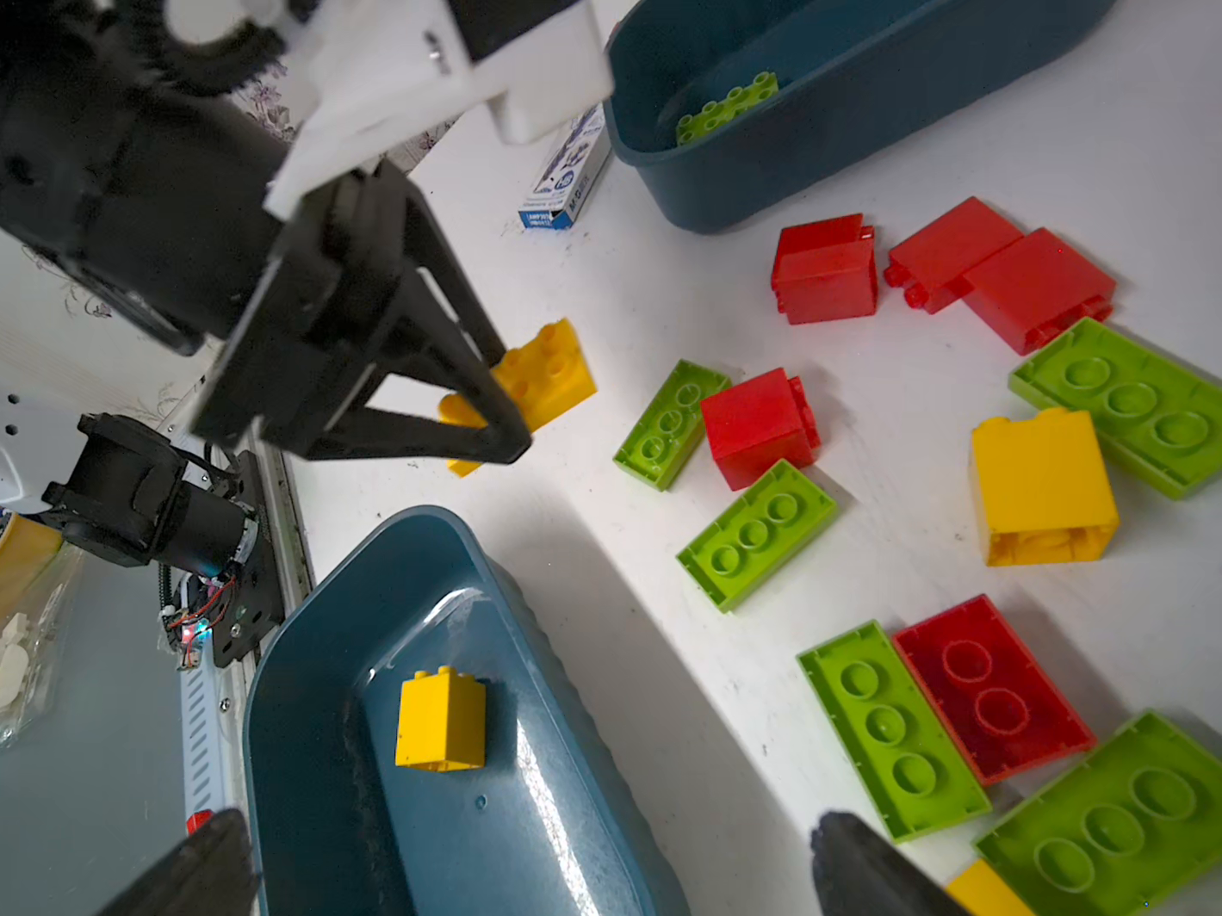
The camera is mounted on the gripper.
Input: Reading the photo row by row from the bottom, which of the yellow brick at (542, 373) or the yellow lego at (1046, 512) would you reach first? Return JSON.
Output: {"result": "the yellow lego"}
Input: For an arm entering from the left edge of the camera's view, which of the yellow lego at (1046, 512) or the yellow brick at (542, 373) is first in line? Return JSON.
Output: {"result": "the yellow brick"}
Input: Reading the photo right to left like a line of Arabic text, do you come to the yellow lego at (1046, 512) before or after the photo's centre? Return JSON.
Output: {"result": "before"}
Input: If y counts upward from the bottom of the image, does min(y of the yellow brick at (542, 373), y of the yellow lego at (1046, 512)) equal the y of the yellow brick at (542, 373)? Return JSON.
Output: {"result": "no"}
